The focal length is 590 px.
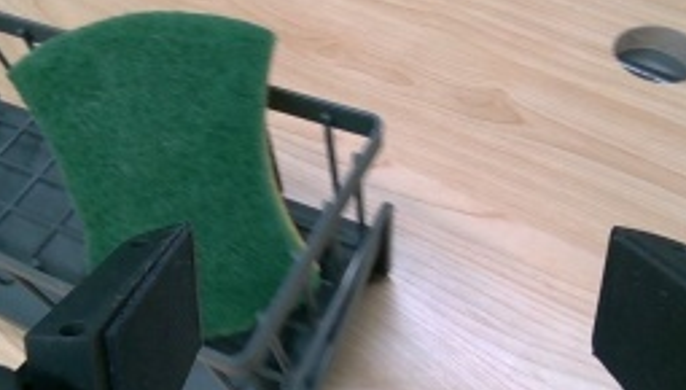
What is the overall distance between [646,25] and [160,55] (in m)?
0.30

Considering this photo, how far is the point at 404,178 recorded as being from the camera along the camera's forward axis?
0.30 m

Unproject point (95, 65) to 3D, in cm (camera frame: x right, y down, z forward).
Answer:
(-7.3, -3.8, 17.6)

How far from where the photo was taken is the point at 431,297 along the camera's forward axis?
0.848ft

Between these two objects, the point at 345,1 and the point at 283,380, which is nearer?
the point at 283,380

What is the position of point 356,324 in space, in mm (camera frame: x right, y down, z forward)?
(6, 57, 253)

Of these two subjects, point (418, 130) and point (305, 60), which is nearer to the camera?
point (418, 130)

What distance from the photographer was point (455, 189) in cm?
29.4

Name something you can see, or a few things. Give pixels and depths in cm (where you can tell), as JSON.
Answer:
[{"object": "green sponge", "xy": [165, 162], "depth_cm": 18.0}, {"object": "dark wire basket", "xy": [348, 122]}]

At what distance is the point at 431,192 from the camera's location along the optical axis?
294 millimetres

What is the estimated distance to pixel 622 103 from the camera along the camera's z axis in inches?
12.58

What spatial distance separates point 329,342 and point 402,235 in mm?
79

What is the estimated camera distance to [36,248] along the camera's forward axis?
0.25 metres

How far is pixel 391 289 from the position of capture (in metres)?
0.26

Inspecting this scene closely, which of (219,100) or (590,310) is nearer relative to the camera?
(219,100)

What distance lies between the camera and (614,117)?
31.5cm

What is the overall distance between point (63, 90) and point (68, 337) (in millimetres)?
128

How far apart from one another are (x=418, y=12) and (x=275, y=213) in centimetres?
24.3
